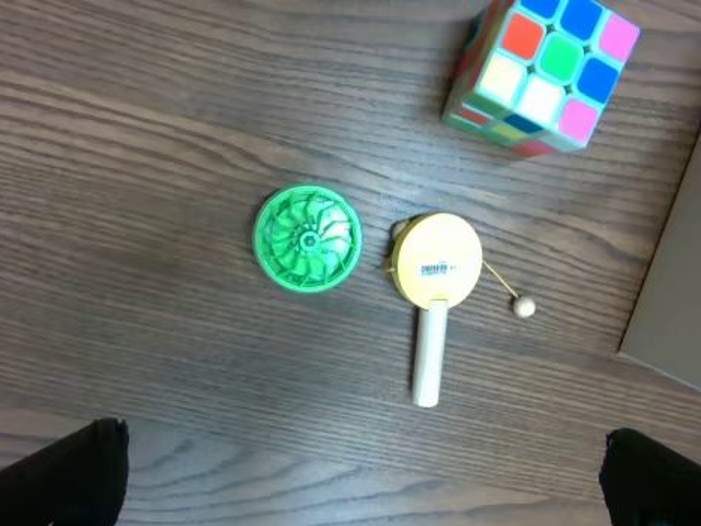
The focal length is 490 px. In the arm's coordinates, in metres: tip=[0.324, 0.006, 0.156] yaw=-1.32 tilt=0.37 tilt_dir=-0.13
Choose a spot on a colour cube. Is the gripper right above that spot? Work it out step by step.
Colour cube: at (539, 68)
Spot straight below the gripper: (322, 300)
Error right in the picture ~ 0.087 m
Error up in the picture ~ 0.107 m
Picture right, in the arm's axes = (cos(yaw), sin(yaw)) = (cos(-1.32), sin(-1.32)) = (0.248, -0.969)
Picture up, in the arm's axes = (-sin(yaw), cos(yaw)) = (0.969, 0.248)
Move = error right * picture right + error up * picture up = 0.087 * (0.248, -0.969) + 0.107 * (0.969, 0.248) = (0.125, -0.058) m
New position = tip + move = (0.324, 0.006) + (0.125, -0.058) = (0.449, -0.052) m
Distance to move = sqrt(0.125**2 + (-0.058)**2) = 0.138 m
Lined up (within 0.02 m)? 0.138 >= 0.02, so no
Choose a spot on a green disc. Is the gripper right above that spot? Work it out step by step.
Green disc: at (308, 238)
Spot straight below the gripper: (322, 300)
Error right in the picture ~ -0.008 m
Error up in the picture ~ 0.034 m
Picture right, in the arm's axes = (cos(yaw), sin(yaw)) = (cos(-1.32), sin(-1.32)) = (0.248, -0.969)
Picture up, in the arm's axes = (-sin(yaw), cos(yaw)) = (0.969, 0.248)
Move = error right * picture right + error up * picture up = -0.008 * (0.248, -0.969) + 0.034 * (0.969, 0.248) = (0.031, 0.016) m
New position = tip + move = (0.324, 0.006) + (0.031, 0.016) = (0.355, 0.022) m
Distance to move = sqrt(0.031**2 + 0.016**2) = 0.035 m
Lined up (within 0.02 m)? 0.035 >= 0.02, so no
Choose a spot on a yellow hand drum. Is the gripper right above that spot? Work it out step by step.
Yellow hand drum: at (433, 262)
Spot straight below the gripper: (322, 300)
Error right in the picture ~ 0.055 m
Error up in the picture ~ 0.022 m
Picture right, in the arm's axes = (cos(yaw), sin(yaw)) = (cos(-1.32), sin(-1.32)) = (0.248, -0.969)
Picture up, in the arm's axes = (-sin(yaw), cos(yaw)) = (0.969, 0.248)
Move = error right * picture right + error up * picture up = 0.055 * (0.248, -0.969) + 0.022 * (0.969, 0.248) = (0.035, -0.048) m
New position = tip + move = (0.324, 0.006) + (0.035, -0.048) = (0.359, -0.042) m
Distance to move = sqrt(0.035**2 + (-0.048)**2) = 0.059 m
Lined up (within 0.02 m)? 0.059 >= 0.02, so no
